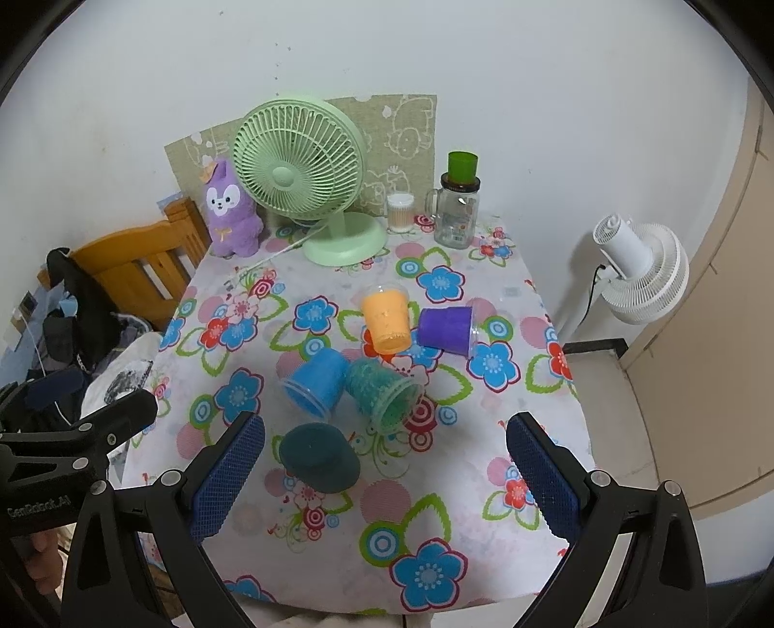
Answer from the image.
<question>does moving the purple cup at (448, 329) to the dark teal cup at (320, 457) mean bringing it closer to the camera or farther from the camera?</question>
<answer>closer</answer>
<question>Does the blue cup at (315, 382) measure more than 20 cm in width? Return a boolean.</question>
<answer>False</answer>
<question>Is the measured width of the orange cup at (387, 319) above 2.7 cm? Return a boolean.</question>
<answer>True</answer>
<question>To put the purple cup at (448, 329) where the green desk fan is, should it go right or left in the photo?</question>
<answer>left</answer>
